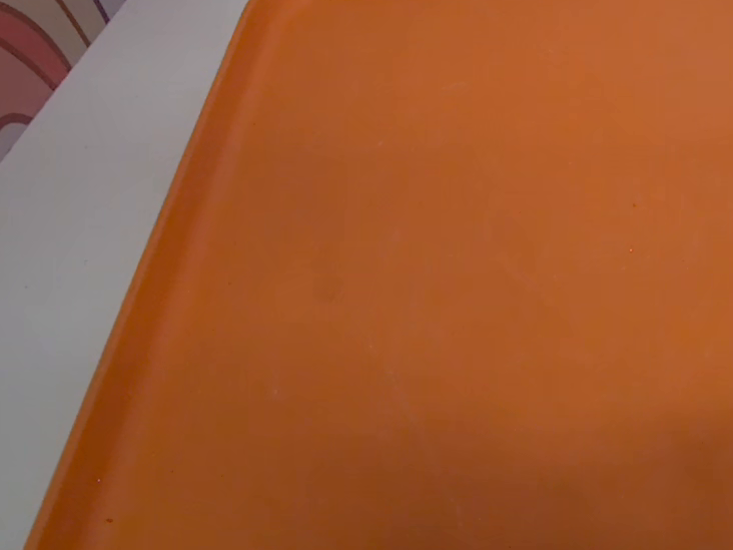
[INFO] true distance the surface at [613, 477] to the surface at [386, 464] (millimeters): 58
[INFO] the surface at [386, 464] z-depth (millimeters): 184
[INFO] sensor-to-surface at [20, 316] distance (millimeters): 265
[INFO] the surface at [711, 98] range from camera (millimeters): 209
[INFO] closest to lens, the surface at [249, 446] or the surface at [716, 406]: surface at [716, 406]
